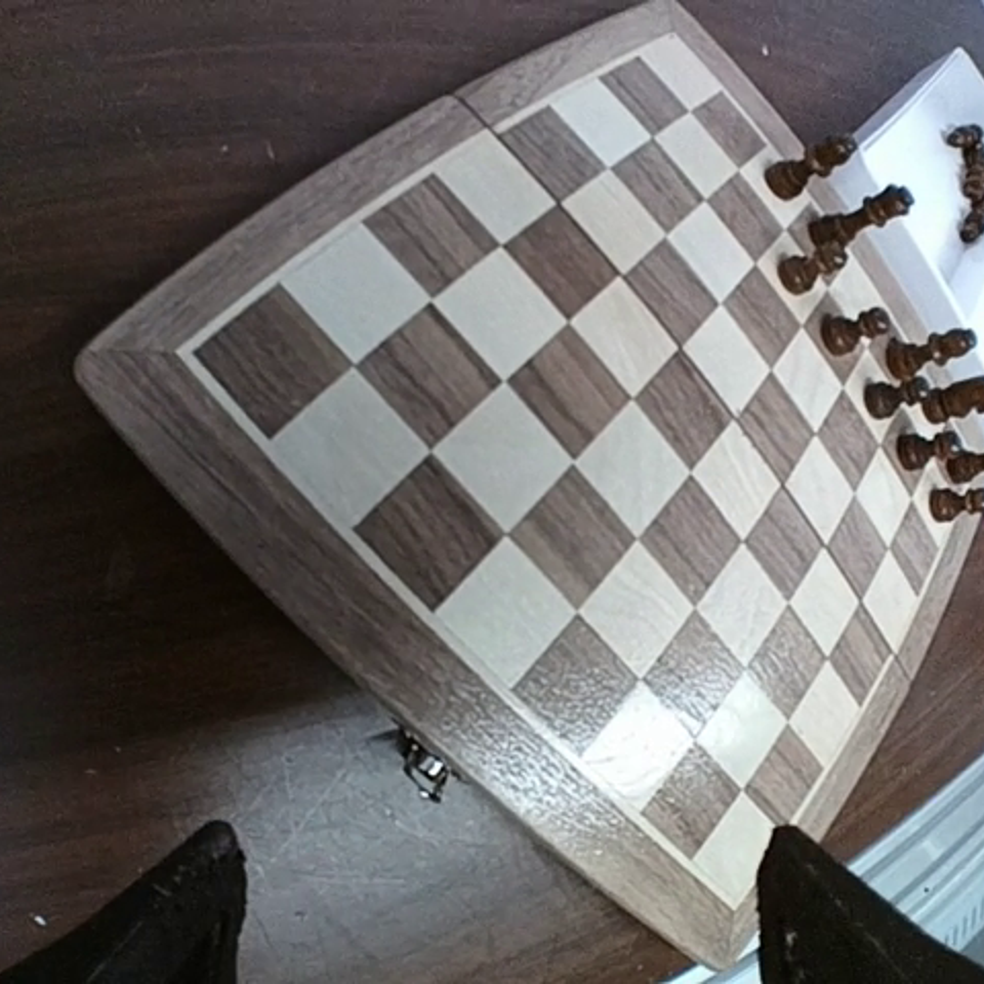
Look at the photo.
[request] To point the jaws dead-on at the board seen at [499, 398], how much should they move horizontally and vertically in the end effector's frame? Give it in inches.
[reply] Shift 0.1 inches left and 1.4 inches up.
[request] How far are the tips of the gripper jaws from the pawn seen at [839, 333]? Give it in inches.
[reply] 9.3 inches from the fingertips.
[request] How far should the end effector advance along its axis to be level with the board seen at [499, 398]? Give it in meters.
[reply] 0.125 meters more.
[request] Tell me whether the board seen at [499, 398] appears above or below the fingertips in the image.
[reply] In the image, the board seen at [499, 398] is above the fingertips.
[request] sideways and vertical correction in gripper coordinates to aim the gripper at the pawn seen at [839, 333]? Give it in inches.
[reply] It's 5.2 inches right and 2.0 inches up in the gripper's frame.
